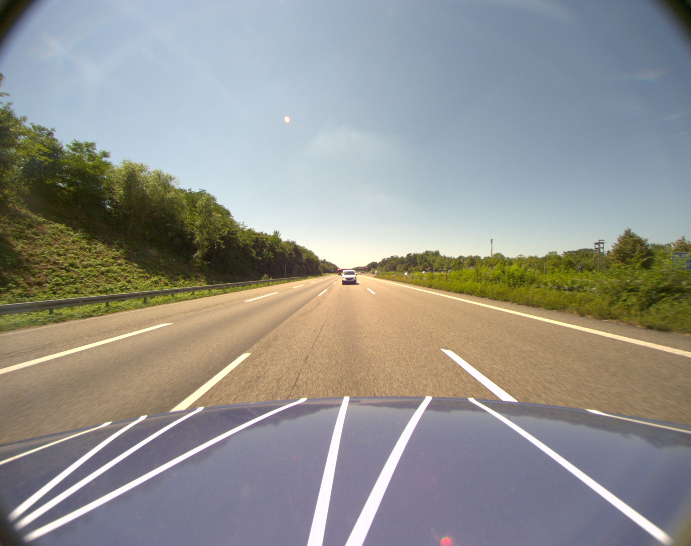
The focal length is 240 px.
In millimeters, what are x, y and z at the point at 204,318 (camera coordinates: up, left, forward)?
(-1630, 5473, 9311)

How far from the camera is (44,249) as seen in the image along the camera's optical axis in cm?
1390

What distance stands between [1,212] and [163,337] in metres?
19.0

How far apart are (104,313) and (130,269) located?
32.9 feet

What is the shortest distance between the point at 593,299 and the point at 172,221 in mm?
32688

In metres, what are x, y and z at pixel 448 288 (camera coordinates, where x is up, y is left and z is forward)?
(-0.94, -7.21, 17.26)

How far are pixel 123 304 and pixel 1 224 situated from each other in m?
10.2

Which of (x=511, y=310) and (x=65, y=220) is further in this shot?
(x=65, y=220)

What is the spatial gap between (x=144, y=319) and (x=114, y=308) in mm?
3129

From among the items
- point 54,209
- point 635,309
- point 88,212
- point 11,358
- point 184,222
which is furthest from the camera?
point 184,222

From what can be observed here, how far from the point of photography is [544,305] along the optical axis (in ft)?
29.1

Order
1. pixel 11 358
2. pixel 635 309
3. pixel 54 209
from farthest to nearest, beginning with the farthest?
1. pixel 54 209
2. pixel 635 309
3. pixel 11 358

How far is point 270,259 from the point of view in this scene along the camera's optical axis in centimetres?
4416

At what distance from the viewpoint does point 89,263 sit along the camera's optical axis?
15455 mm

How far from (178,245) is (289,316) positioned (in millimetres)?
25928

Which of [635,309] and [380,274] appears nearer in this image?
[635,309]

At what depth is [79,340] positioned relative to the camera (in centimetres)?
650

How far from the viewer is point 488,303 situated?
11389 mm

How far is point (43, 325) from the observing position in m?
7.99

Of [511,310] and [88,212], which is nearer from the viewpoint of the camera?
[511,310]

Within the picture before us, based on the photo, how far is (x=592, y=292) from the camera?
8.28m

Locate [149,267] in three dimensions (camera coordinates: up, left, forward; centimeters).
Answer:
(68, 1628, 2000)

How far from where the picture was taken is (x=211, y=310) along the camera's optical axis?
11.3 meters
